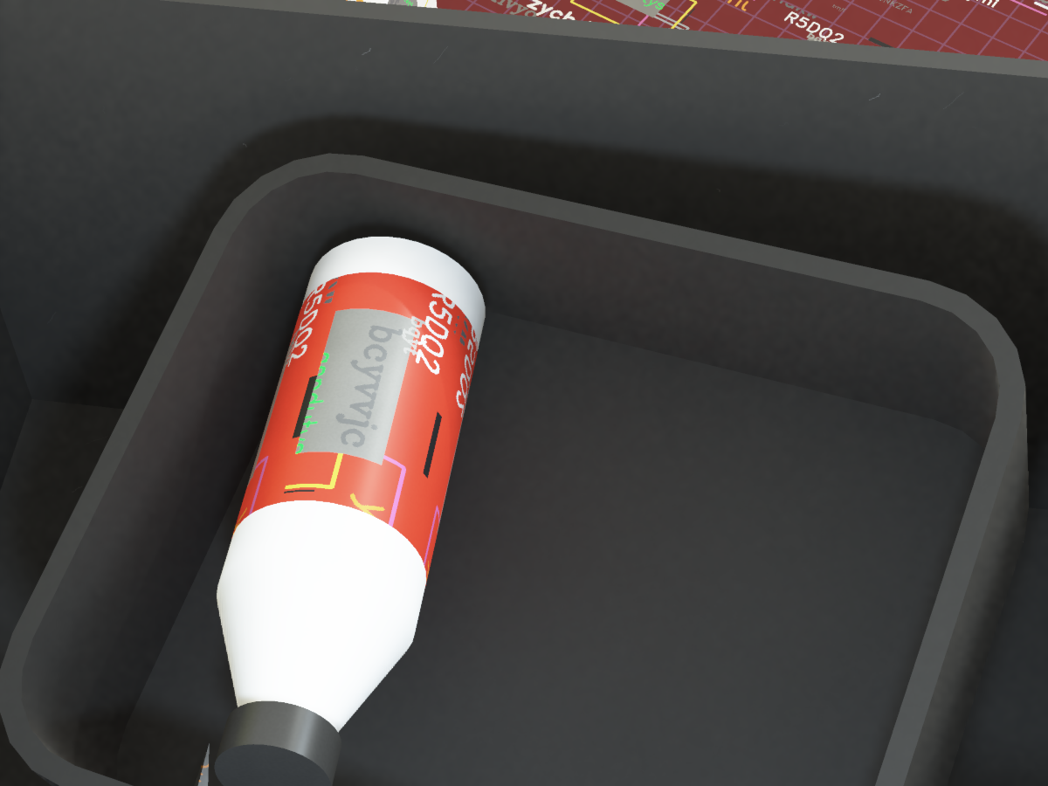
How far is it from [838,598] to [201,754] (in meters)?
0.189

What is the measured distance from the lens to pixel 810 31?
7.348 ft

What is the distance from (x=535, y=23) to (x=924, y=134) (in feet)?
0.392

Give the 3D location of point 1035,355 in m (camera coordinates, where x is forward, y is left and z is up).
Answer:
(0.734, -0.169, 0.012)

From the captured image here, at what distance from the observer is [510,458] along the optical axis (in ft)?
2.192

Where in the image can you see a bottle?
(343, 503)

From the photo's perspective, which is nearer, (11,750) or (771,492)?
(771,492)

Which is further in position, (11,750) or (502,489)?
(11,750)

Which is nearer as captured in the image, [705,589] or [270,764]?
[270,764]

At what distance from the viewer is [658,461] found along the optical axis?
65.7cm

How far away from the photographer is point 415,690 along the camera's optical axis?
0.639 metres

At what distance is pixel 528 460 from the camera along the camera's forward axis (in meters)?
0.667

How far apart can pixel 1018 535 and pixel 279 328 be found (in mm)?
231

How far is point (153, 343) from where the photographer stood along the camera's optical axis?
31.68 inches

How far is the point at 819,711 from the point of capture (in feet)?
2.005

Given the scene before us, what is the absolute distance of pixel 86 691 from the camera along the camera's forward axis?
2.058 ft

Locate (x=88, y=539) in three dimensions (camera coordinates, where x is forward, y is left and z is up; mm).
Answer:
(609, 119, -40)

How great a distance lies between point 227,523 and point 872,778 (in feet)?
0.691
